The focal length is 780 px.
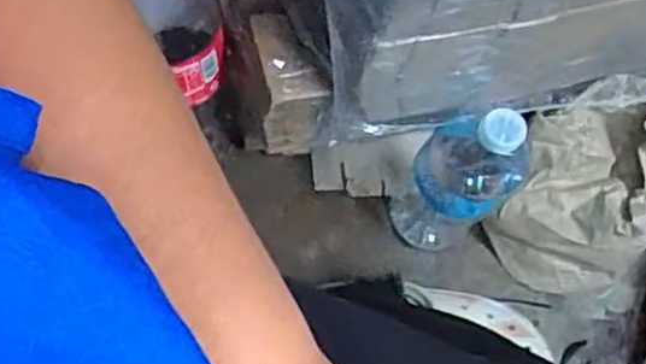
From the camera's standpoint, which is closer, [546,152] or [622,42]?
[622,42]

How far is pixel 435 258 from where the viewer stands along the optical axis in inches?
31.57

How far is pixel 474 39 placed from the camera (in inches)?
21.39

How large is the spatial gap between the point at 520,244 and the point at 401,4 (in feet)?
1.18

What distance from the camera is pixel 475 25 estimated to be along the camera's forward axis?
53.1cm

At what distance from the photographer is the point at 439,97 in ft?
1.97

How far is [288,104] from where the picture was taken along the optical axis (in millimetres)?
629

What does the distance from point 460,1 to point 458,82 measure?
9.7cm

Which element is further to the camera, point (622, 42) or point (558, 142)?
point (558, 142)

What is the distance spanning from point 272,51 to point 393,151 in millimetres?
235

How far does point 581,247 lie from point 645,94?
14.5cm

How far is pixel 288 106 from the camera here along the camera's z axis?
2.074 feet

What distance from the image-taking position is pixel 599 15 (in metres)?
0.57

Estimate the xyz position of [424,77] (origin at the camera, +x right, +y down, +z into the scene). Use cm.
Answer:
(7.2, -7.6, 57.2)

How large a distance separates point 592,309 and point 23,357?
70.6cm

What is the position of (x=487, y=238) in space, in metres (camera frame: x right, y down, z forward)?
(0.155, 0.052, 0.780)

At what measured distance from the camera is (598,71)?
645mm

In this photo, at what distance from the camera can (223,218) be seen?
259 mm

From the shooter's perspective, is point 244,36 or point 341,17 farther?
point 244,36

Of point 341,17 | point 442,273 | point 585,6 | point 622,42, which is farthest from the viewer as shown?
point 442,273

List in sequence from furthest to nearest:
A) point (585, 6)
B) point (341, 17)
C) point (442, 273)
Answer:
1. point (442, 273)
2. point (585, 6)
3. point (341, 17)

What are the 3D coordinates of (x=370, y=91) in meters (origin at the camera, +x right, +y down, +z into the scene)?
(0.034, -0.067, 0.573)

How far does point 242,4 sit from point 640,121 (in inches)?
13.84
